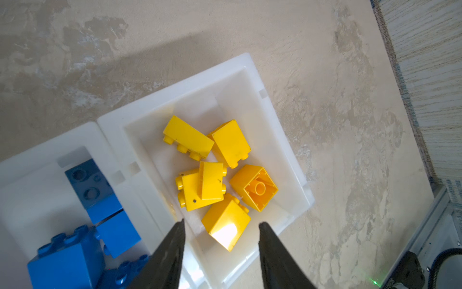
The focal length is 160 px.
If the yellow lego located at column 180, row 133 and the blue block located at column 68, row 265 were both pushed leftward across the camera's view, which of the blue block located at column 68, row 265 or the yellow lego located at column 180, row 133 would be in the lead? the blue block
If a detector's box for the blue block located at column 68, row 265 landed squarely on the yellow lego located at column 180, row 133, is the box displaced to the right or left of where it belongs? right
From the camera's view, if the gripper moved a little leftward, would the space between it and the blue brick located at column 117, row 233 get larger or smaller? smaller
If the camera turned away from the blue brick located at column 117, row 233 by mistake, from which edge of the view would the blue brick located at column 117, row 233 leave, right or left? left
